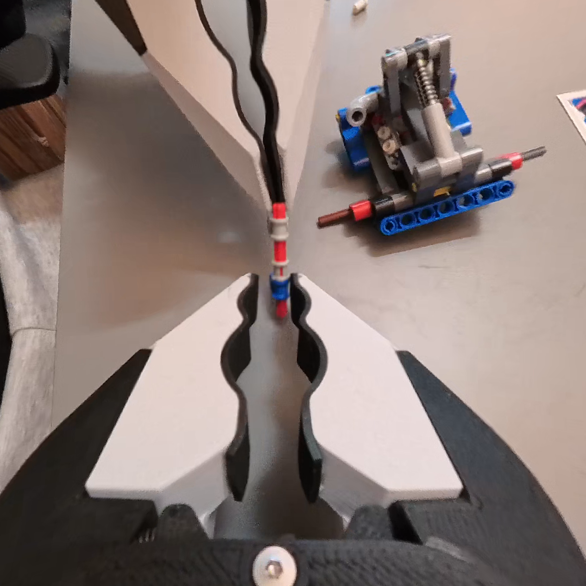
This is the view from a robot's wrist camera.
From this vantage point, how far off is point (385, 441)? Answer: 71 millimeters.
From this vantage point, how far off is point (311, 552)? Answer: 50 millimeters.
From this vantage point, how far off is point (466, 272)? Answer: 172 millimeters.
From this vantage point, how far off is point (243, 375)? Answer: 158 millimeters.
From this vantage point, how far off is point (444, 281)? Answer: 171 millimeters.
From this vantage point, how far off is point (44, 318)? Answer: 225 millimeters.
